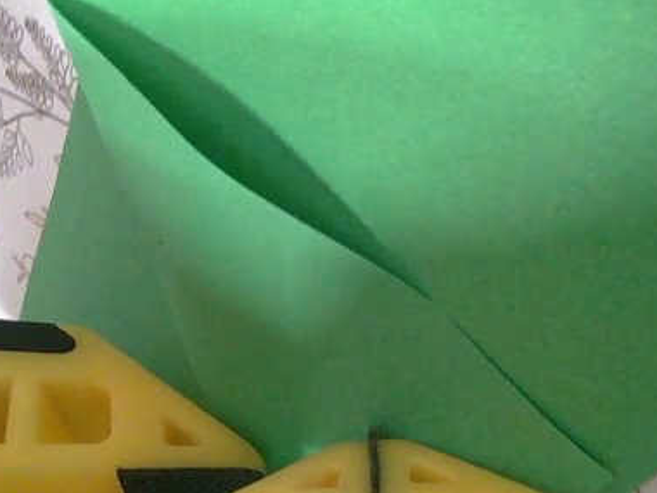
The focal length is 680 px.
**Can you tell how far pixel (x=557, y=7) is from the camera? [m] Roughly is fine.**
I'd estimate 0.06 metres.

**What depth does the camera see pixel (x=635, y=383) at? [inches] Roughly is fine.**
Somewhere near 3 inches.

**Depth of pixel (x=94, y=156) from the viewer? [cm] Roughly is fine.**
Pixel (x=94, y=156) sits about 12 centimetres away.

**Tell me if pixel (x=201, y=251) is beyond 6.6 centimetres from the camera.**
Yes.

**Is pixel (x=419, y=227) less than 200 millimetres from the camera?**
Yes.

